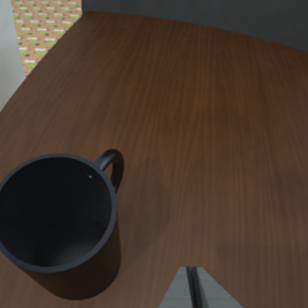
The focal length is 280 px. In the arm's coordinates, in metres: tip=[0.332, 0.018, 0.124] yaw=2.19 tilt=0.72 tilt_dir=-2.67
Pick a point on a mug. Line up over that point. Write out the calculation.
Mug: at (62, 222)
Where the gripper would land, going straight down: (169, 298)
Error right in the image ≈ -0.097 m
Error up in the image ≈ 0.055 m
Image right, in the arm's axes = (cos(yaw), sin(yaw)) = (cos(2.19), sin(2.19)) = (-0.580, 0.814)
Image up, in the arm's axes = (-sin(yaw), cos(yaw)) = (-0.814, -0.580)
Move = error right × image right + error up × image up = -0.097 × (-0.580, 0.814) + 0.055 × (-0.814, -0.580) = (0.011, -0.111) m
Goal = tip + move = (0.332, 0.018) + (0.011, -0.111) = (0.343, -0.093) m
Distance to move = √(0.011² + (-0.111)²) = 0.112 m
Lined up already (within 0.02 m)? 0.112 ≥ 0.02, so no
